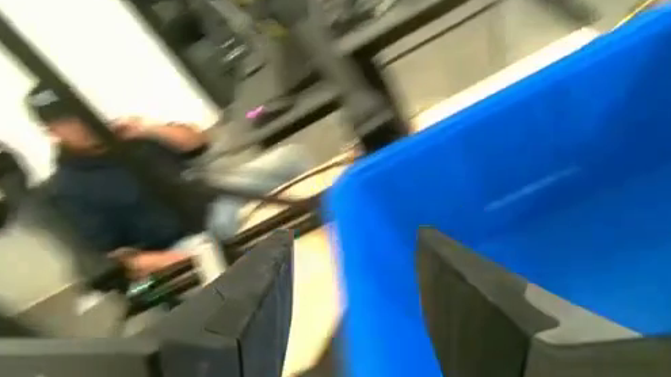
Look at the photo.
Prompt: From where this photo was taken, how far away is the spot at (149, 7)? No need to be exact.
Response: 329 centimetres.

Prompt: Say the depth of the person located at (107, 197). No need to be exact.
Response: 139 centimetres.

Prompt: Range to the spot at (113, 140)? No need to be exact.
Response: 67 centimetres.

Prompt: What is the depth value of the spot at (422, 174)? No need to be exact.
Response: 53 centimetres.

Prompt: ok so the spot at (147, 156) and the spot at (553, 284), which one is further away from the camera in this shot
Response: The spot at (147, 156).

